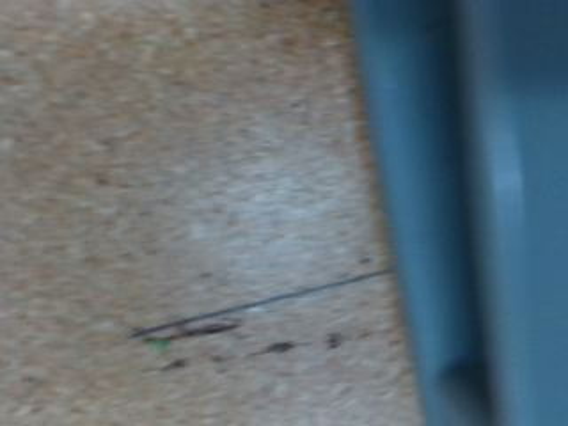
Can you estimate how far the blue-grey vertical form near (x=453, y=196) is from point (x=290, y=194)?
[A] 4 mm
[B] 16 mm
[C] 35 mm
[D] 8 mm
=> C
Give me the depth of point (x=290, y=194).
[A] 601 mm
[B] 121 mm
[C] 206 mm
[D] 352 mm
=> B
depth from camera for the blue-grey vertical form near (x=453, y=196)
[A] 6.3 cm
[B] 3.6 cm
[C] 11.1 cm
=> C
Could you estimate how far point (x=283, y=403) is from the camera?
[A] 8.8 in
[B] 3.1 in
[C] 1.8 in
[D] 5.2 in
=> D
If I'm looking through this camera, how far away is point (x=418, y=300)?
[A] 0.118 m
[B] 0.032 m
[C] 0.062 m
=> A
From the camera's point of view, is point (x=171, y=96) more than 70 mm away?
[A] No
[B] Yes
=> B
